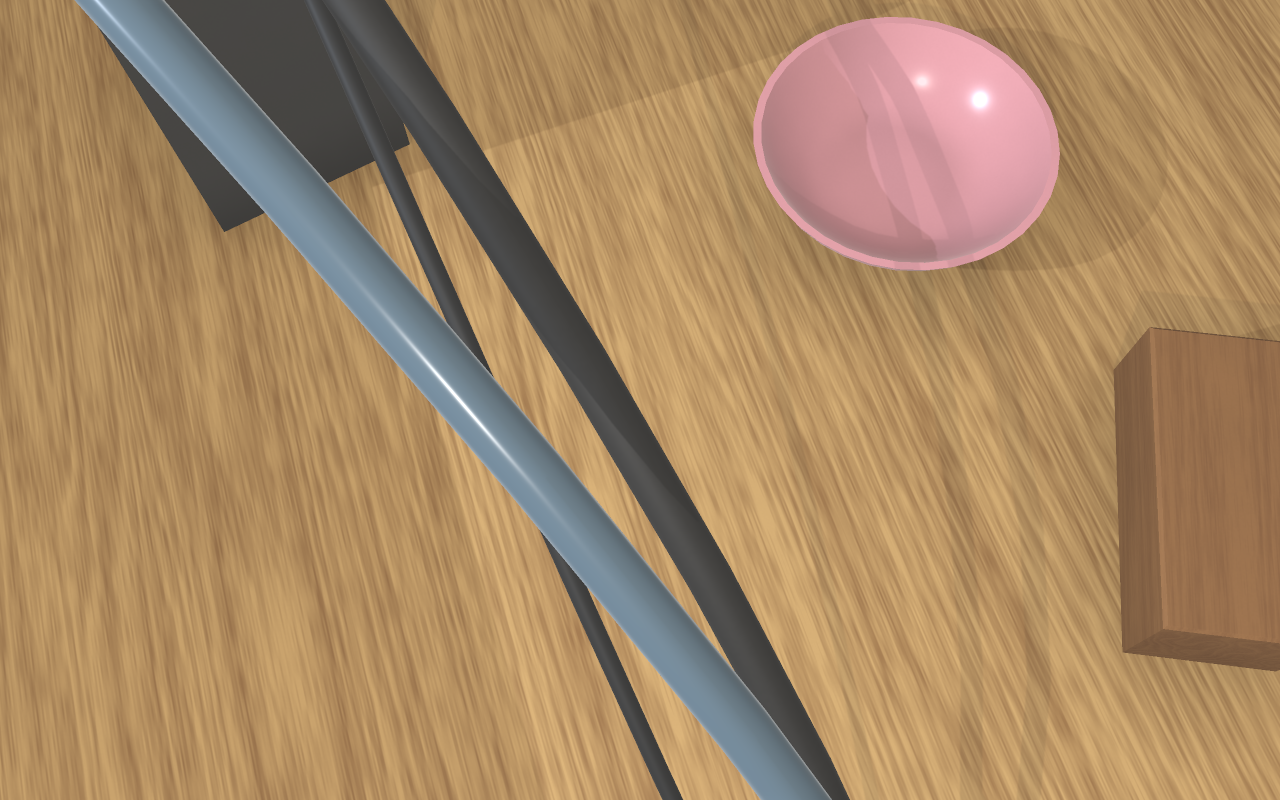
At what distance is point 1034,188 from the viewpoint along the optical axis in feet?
1.452

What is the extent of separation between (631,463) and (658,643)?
0.029m

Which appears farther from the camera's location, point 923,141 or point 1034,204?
point 923,141

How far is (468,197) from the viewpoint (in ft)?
0.431

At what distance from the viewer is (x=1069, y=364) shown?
44.1 cm

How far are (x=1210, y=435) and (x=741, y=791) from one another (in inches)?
7.47

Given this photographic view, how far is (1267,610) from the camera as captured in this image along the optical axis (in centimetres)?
36.7

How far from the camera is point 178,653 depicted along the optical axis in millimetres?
401

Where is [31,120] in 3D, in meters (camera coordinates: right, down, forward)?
(-0.247, -0.113, 0.488)

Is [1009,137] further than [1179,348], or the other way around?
[1009,137]

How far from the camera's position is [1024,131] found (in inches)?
17.98

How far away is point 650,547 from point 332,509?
112 millimetres

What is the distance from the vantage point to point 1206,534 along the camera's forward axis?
0.376 m

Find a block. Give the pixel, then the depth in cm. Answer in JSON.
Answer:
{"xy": [1199, 497], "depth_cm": 38.1}

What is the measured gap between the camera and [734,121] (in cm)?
48.5

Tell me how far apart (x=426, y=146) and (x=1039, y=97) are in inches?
14.77

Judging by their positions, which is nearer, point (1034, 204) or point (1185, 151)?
point (1034, 204)

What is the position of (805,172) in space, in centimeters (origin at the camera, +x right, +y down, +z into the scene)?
(6.4, -8.8, 46.7)
